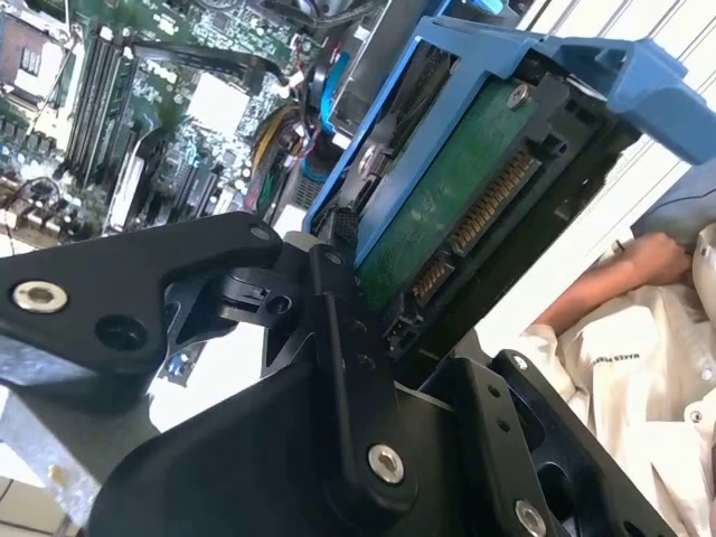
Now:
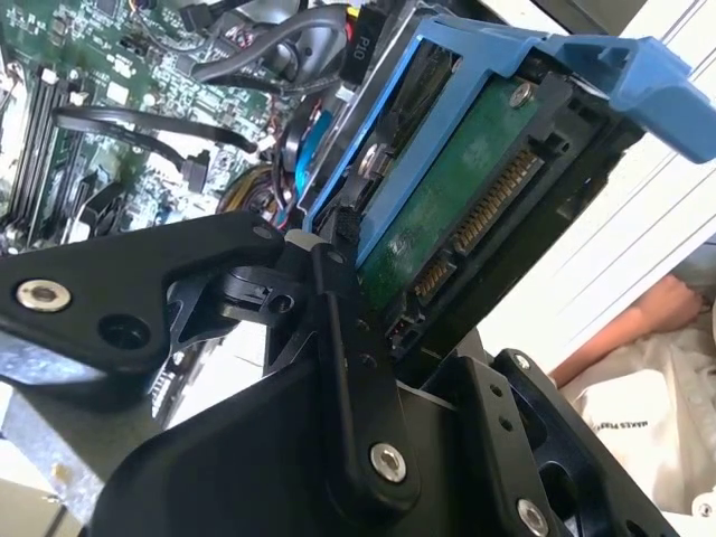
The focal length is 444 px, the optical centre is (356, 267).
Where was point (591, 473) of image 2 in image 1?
on the gripper
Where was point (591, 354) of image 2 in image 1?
[585, 303]
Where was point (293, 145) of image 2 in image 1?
[320, 77]
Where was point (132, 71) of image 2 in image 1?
[175, 28]
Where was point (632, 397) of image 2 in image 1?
[624, 333]
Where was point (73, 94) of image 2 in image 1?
[126, 48]
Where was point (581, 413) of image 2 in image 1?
[577, 352]
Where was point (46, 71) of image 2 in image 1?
[104, 28]
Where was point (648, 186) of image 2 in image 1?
hidden
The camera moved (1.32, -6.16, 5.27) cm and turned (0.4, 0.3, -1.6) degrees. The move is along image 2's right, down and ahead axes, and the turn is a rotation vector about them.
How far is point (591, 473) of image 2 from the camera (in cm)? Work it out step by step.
Match in image 1: it moves with the camera, so can't triangulate
Estimated depth ≈ 9.0 cm
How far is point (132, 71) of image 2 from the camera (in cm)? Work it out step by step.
Match in image 1: (175, 28)
Lens distortion: small
Without the rotation = (175, 28) rotated by (-0.4, -0.3, 1.6) degrees = (180, 27)
Shift in x = 180 - 132 = 48 px
Pixels from centre = 180 - 356 = -176 px
Depth = (focal length × move right - pixels from centre × move ahead) / shift = (444 × 1.32 - (-176) × 5.27) / 48 = (586.08 - (-927.52)) / 48 = 1513.6 / 48 = 31.5 cm
